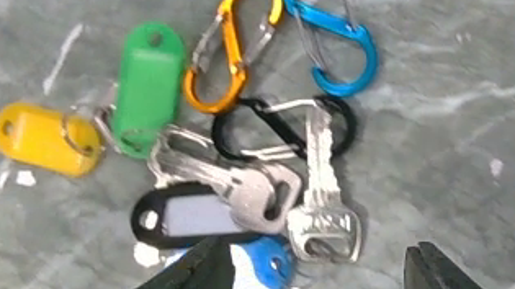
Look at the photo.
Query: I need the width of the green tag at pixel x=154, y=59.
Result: Roughly 22 millimeters.
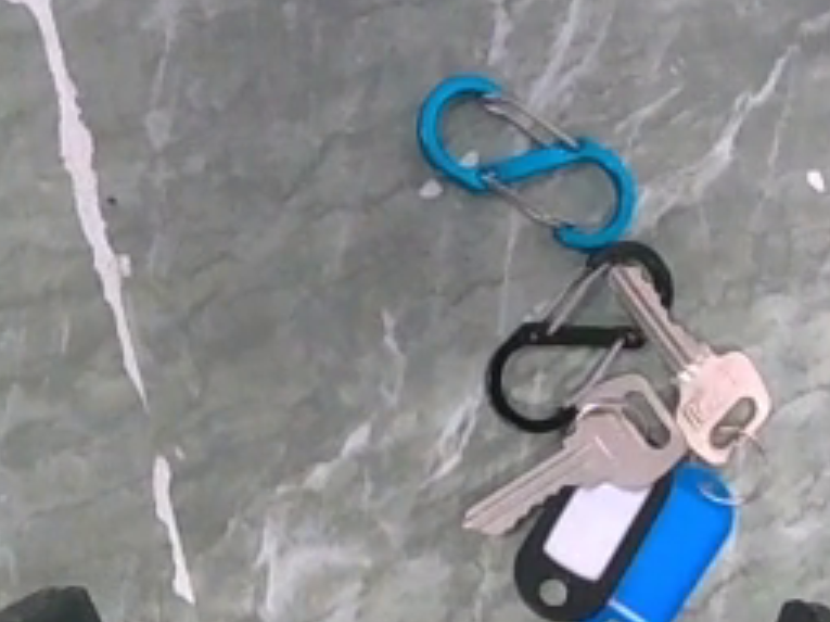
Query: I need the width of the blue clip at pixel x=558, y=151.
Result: Roughly 20 millimeters.
